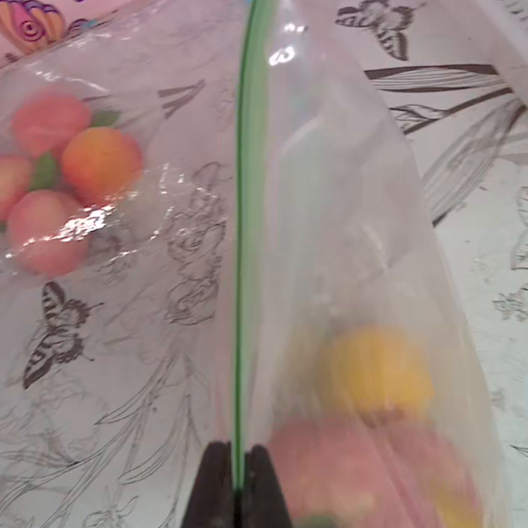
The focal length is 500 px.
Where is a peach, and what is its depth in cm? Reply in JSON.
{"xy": [101, 162], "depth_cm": 44.1}
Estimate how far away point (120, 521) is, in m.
0.374
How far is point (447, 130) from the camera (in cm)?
43.8
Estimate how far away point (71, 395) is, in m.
0.421
